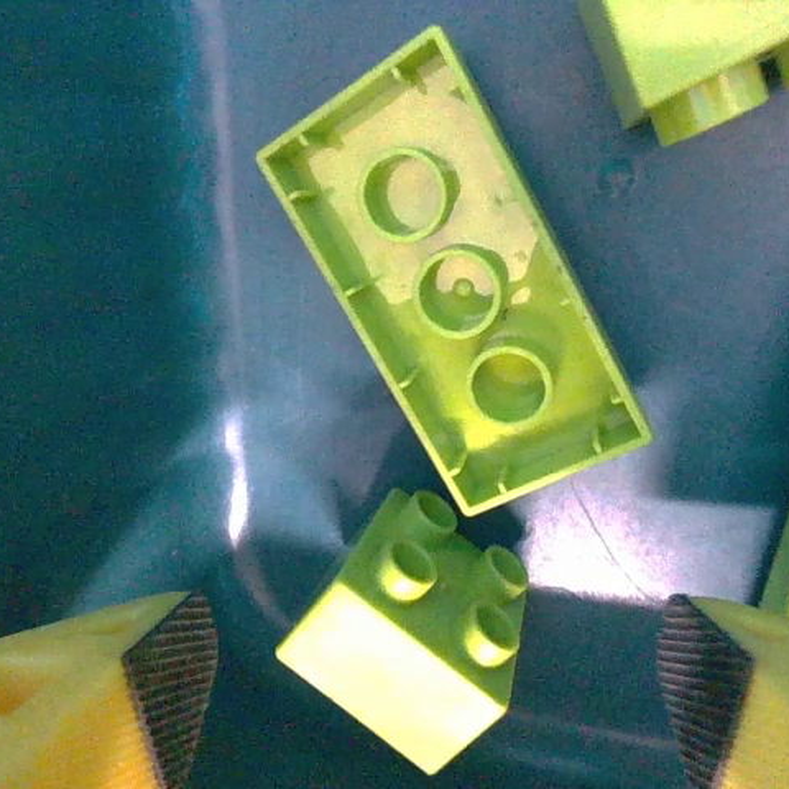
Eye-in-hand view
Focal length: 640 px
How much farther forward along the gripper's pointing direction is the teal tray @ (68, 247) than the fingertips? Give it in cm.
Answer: approximately 2.1 cm
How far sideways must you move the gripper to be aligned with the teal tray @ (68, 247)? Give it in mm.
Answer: left: 52 mm
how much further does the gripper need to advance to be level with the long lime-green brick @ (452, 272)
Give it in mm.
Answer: approximately 27 mm
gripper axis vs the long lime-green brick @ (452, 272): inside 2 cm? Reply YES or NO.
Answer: NO
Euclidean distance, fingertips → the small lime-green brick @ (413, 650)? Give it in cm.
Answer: approximately 0.4 cm
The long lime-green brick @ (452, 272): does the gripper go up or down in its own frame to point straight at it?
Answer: up
